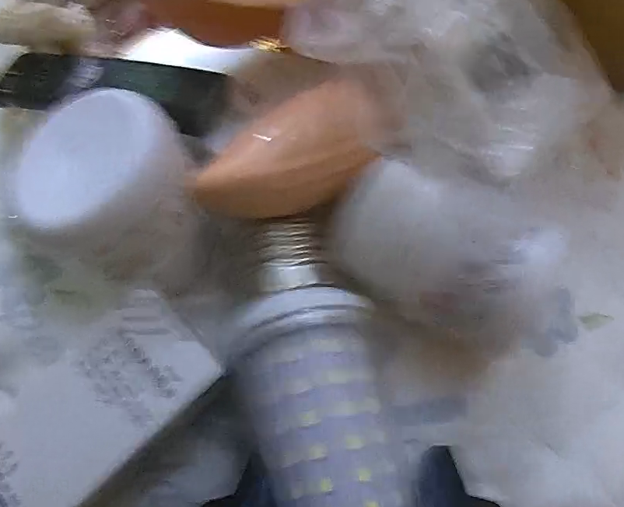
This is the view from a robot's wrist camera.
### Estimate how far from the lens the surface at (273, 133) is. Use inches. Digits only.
3.9

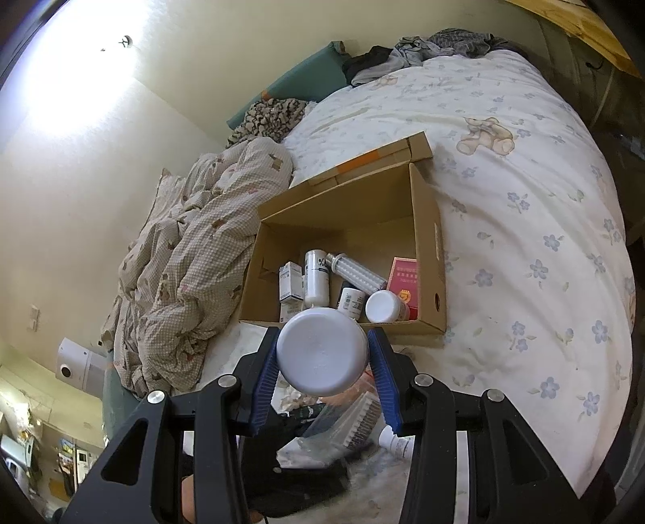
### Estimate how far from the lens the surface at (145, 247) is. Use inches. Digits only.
24.8

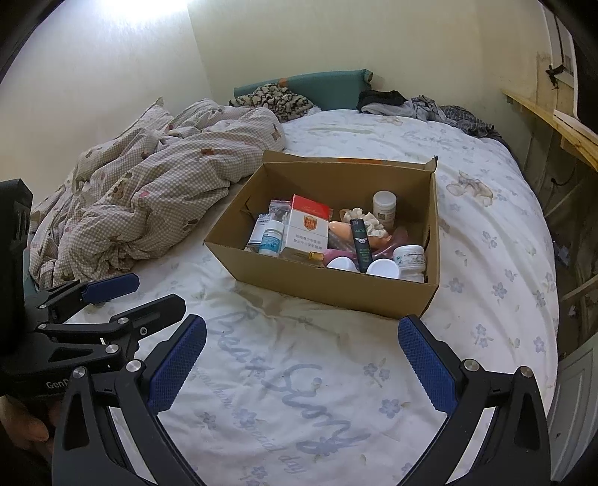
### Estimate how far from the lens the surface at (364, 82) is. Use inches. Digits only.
32.3

